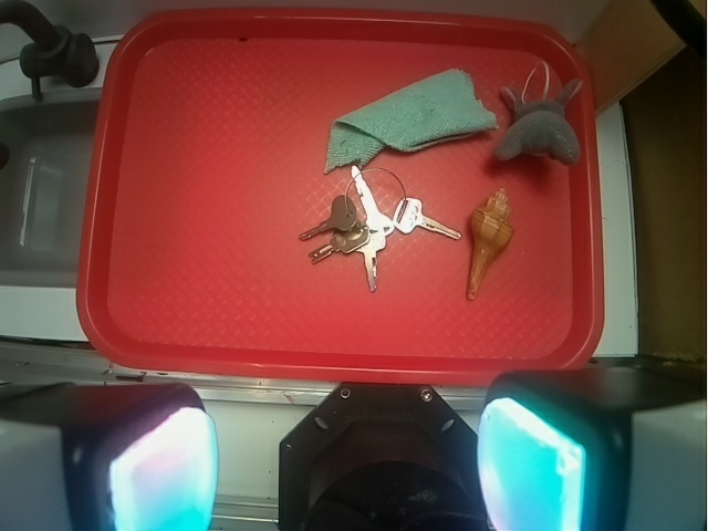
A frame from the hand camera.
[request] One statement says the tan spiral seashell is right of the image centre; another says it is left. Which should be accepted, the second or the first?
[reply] the first
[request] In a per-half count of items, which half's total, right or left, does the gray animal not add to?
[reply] left
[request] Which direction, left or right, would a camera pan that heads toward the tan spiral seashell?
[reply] right
